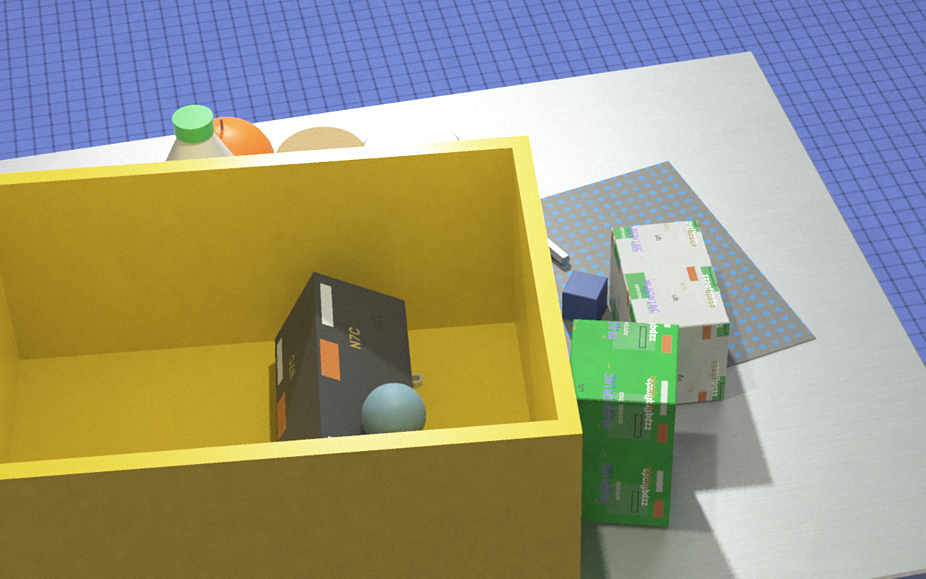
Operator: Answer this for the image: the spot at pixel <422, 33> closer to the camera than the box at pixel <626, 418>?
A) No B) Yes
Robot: A)
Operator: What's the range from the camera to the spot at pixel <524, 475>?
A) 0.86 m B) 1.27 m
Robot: B)
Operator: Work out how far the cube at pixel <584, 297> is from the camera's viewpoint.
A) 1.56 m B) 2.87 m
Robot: A)
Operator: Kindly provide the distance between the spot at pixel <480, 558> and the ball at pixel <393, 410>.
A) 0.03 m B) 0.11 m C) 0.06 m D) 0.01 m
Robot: B)
